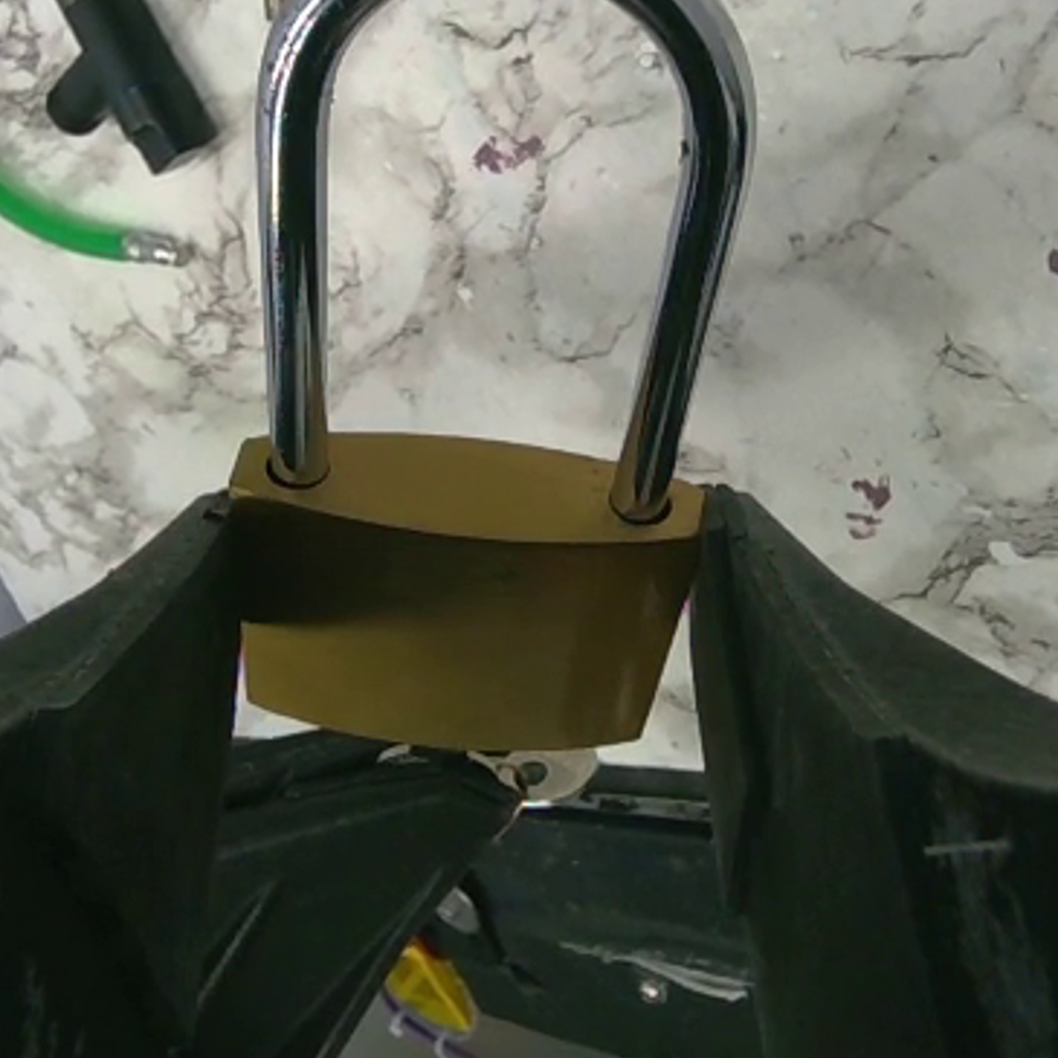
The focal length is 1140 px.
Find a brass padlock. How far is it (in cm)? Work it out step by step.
Position in the image: (453, 592)
Edge pixels: (265, 301), (702, 332)
Size in the image = √((702 - 265)² + (332 - 301)²) = 438 px
Physical size ≈ 4.8 cm
Depth = focal length × physical size / size in the image = 1140 × 4.8 / 438 = 12.5 cm
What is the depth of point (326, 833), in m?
0.17
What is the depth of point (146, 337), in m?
0.47
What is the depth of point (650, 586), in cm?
14.1
